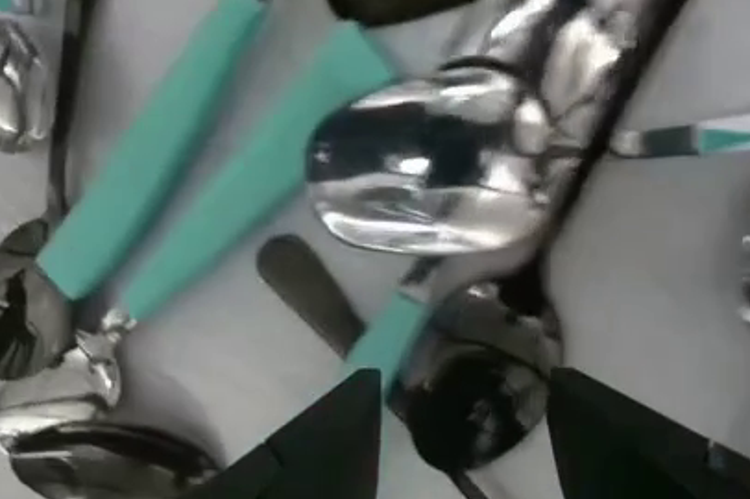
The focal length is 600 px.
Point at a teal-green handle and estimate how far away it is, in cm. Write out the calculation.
Position in the image: (150, 158)
Endpoints: (131, 124), (189, 163)
Size in the image = sqrt((189 - 131)^2 + (163 - 124)^2) = 70 px
True size: about 1.8 cm
Depth = focal length * true size / size in the image = 600 * 1.8 / 70 = 15.4 cm
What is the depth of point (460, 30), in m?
0.13
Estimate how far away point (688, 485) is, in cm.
6.3
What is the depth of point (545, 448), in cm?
16.5
